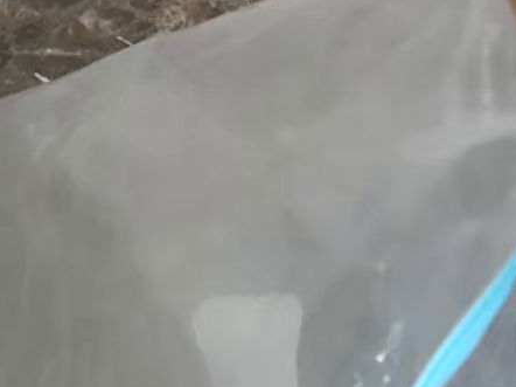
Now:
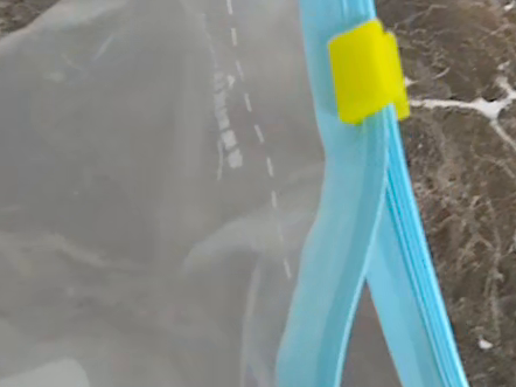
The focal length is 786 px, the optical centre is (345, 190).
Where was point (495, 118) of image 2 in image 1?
out of view
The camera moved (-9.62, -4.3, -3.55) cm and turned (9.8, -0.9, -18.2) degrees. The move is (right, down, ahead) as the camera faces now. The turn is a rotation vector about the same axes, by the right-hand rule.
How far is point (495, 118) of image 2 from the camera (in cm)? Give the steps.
Same point in image 1: out of view, so can't triangulate
Depth by eye ~ 49.1 cm
